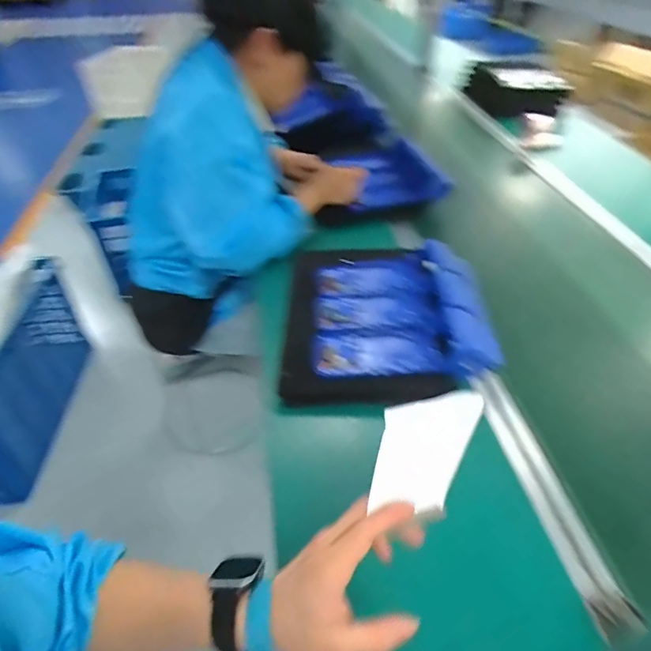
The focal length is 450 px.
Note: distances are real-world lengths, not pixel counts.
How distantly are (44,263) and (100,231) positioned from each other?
14.86 inches

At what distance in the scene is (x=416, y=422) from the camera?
0.329 metres

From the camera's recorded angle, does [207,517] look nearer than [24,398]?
Yes

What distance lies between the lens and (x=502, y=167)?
6.751 feet

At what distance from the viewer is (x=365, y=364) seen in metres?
0.634

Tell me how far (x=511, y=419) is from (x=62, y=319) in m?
1.707

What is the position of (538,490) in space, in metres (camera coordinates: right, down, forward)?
(0.258, 0.199, 0.542)

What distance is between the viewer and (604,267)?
1791mm

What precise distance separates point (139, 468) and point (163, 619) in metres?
0.762

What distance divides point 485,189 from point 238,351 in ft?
4.917

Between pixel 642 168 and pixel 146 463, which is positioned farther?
pixel 642 168

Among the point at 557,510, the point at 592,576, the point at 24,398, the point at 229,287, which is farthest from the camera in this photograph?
the point at 24,398

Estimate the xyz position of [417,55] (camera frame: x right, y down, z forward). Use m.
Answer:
(0.505, -1.481, 2.459)

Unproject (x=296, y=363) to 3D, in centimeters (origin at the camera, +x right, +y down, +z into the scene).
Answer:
(-4.1, 5.4, 64.2)

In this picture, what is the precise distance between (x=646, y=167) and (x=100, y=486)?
2342 mm

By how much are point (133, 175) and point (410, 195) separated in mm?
1650

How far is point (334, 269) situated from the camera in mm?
831

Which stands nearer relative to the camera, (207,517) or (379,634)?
(379,634)

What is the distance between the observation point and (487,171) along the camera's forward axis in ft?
6.891

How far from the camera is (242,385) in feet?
5.812

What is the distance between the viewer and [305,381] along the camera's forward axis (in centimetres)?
62.1

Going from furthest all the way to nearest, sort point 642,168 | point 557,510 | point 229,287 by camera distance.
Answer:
point 642,168 > point 229,287 > point 557,510

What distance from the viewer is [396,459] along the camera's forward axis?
13.15 inches
